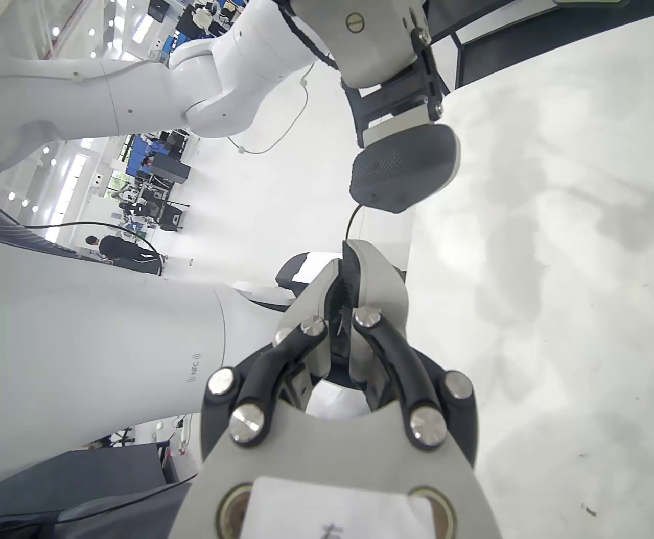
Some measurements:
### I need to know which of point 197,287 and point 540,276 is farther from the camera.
point 197,287

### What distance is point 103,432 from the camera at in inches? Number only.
10.8

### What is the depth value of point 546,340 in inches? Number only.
8.7

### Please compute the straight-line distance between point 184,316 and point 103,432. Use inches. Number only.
6.5

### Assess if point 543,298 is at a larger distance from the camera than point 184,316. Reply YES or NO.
NO

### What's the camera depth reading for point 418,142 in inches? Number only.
4.7

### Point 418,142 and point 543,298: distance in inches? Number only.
8.6

